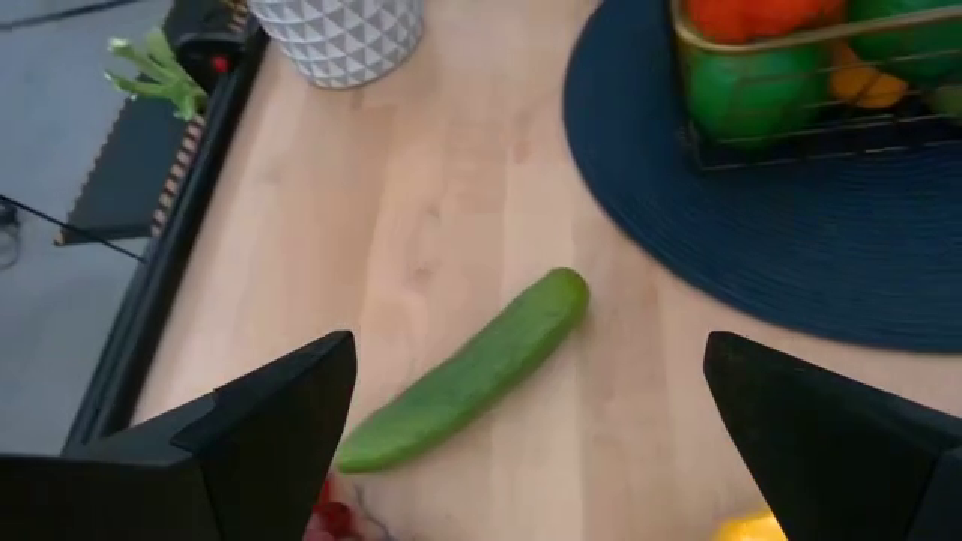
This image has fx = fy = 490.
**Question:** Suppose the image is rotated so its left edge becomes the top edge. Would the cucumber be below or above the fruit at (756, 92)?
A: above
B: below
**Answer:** A: above

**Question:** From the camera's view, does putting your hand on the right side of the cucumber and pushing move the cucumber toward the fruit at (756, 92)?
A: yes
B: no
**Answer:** B: no

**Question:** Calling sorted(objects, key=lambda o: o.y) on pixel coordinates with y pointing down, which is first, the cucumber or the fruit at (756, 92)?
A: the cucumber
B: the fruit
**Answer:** B: the fruit

